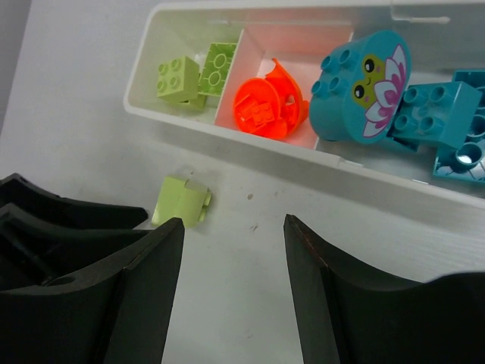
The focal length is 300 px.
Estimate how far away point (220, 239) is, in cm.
26.9
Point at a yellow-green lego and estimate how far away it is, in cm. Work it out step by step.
Location: (184, 199)
Edge pixels: (158, 198), (206, 212)
Apparent size = sqrt((206 - 158)^2 + (212 - 198)^2) = 50 px
Real size ≈ 4.4 cm
Depth = focal length * real size / apparent size = 300 * 4.4 / 50 = 26.4 cm
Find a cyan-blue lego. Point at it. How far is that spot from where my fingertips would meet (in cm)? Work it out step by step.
Where the fingertips would meet: at (233, 223), depth ≈ 14.9 cm
Cyan-blue lego: at (359, 87), depth ≈ 15.8 cm
Forward = object depth - fingertip depth = 15.8 - 14.9 = 0.9 cm
Right of the fingertips ≈ 6.7 cm
Down from the fingertips ≈ -7.0 cm
Straight-line distance = sqrt(forward^2 + right^2 + down^2) = sqrt(0.9^2 + 6.7^2 + (-7.0)^2) = 9.7 cm
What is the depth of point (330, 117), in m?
0.167
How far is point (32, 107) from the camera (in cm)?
48.2
